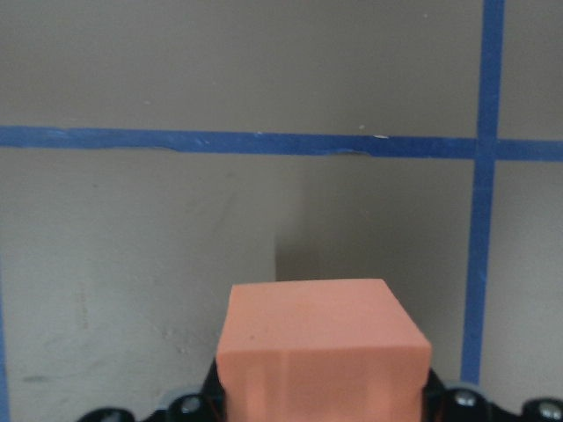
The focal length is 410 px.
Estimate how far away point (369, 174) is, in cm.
19.2
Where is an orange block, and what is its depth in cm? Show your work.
Position in the image: (319, 351)
Endpoints: (217, 350), (430, 350)
Size in the image = 430 - 217 = 213 px
Real size ≈ 6.1 cm
Depth = focal length × real size / size in the image = 410 × 6.1 / 213 = 11.7 cm
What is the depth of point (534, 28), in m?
0.185
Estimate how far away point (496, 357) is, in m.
0.206
